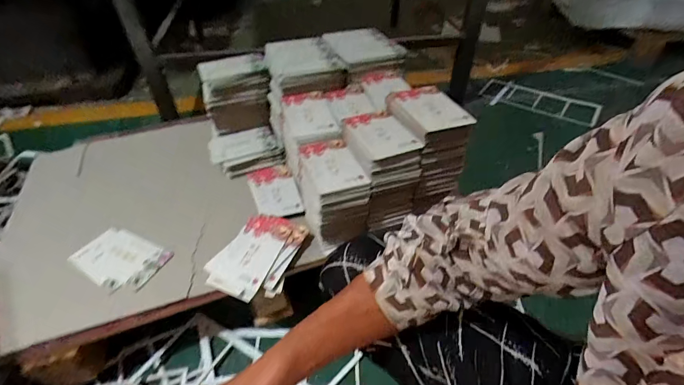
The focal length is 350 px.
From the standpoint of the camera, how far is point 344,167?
60.1cm

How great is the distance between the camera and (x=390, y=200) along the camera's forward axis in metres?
0.614

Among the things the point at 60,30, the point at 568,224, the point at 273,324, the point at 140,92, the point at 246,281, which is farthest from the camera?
the point at 140,92

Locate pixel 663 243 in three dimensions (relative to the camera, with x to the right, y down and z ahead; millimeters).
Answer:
(177, 28, 200)

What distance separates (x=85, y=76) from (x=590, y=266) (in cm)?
161.4

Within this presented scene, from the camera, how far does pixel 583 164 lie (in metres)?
0.235

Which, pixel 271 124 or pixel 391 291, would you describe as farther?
pixel 271 124

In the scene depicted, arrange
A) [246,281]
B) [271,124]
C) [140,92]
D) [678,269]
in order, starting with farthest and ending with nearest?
[140,92], [271,124], [246,281], [678,269]

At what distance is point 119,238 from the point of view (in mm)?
673

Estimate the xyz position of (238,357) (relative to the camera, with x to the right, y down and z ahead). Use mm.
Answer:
(-193, 307, 652)

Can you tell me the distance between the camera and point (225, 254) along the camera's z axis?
0.627 meters

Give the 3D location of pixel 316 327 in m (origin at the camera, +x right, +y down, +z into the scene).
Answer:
(-0.025, 0.127, 0.332)

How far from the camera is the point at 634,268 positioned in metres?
0.215

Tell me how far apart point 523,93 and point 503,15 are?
0.897 metres

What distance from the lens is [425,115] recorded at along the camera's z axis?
1.909 feet

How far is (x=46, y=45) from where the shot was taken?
3.930ft

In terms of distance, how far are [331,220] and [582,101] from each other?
1.255 metres

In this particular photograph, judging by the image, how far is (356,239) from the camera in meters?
0.649

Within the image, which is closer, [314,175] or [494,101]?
[314,175]

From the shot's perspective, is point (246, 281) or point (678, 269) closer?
point (678, 269)

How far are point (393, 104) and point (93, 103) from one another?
1339 millimetres

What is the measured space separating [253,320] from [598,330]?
1.946 feet

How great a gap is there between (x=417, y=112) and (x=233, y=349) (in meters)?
0.544
